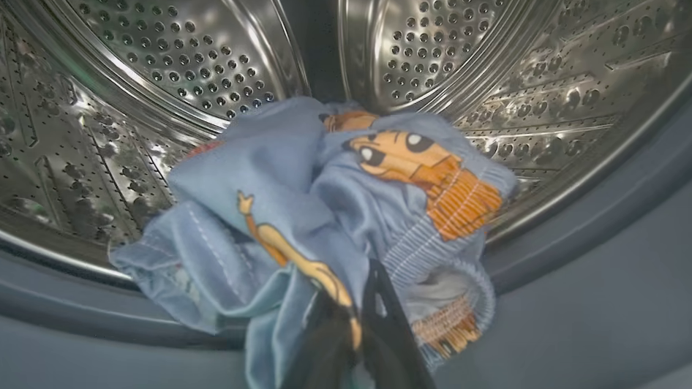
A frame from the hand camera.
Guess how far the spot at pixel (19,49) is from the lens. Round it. 11 inches
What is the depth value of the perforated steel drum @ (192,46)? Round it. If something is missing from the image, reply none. 14 inches
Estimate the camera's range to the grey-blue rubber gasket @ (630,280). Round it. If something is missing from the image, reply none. 5 inches
